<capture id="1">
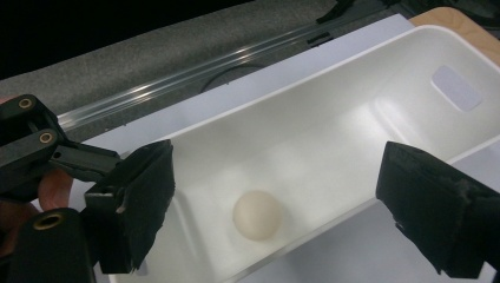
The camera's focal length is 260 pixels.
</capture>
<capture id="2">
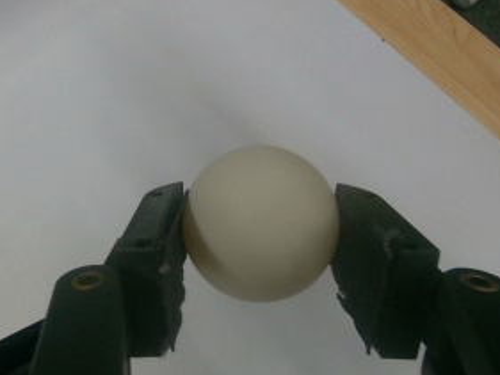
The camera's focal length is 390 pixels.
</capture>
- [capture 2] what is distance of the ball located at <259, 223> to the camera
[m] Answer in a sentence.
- The estimated depth of the ball located at <259, 223> from the camera is 0.089m.
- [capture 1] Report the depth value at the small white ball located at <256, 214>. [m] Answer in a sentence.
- In camera coordinates, the small white ball located at <256, 214> has a depth of 0.233m.
